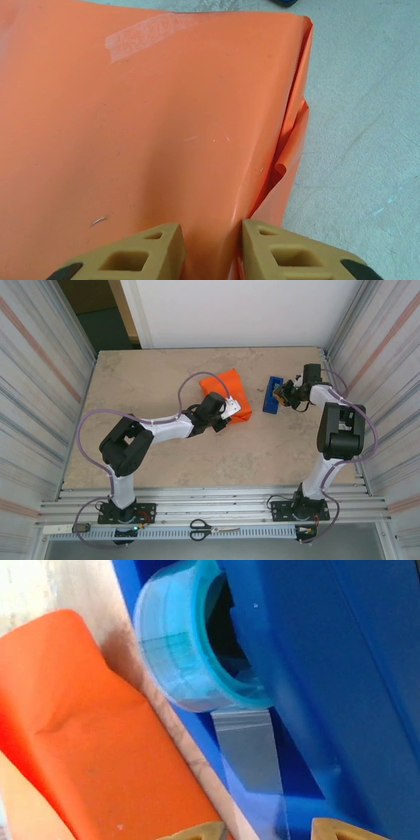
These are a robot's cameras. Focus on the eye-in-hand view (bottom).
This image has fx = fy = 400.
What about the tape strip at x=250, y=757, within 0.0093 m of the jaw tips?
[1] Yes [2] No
[2]
